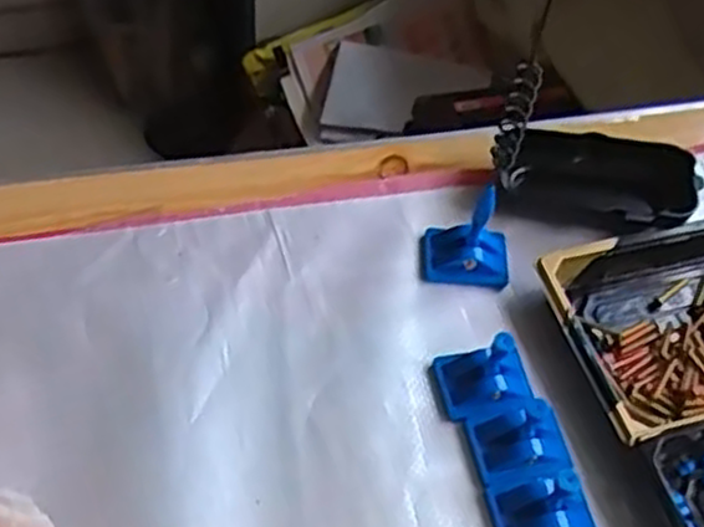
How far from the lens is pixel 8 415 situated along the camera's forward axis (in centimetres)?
39.3

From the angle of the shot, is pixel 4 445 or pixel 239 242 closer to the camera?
pixel 4 445

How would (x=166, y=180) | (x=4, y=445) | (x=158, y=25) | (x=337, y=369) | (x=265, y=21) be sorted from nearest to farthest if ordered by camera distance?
(x=4, y=445), (x=337, y=369), (x=166, y=180), (x=265, y=21), (x=158, y=25)

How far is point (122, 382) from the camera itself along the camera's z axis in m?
0.407

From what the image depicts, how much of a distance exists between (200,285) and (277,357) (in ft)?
0.193

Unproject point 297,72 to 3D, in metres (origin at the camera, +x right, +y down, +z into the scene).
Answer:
(-0.077, -0.271, 1.252)

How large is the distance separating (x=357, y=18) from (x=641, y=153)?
80.1 cm

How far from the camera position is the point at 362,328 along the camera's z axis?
0.447m

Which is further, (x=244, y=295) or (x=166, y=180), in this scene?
(x=166, y=180)

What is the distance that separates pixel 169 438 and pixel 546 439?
174mm

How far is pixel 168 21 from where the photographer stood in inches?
55.89

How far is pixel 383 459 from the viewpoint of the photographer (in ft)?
1.332

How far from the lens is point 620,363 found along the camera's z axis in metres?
0.448

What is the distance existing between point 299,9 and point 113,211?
871 millimetres

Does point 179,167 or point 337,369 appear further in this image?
point 179,167

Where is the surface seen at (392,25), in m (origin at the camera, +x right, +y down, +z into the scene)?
(0.057, -0.338, 1.260)

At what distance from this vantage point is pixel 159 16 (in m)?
1.421

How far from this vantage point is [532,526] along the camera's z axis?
1.257 ft

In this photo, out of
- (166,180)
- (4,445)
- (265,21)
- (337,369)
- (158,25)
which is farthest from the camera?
(158,25)

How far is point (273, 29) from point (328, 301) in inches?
36.35

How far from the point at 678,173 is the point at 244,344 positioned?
0.263 meters

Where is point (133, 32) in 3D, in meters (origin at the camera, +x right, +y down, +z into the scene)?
(-0.366, -0.387, 1.467)

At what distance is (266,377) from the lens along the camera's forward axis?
1.388ft
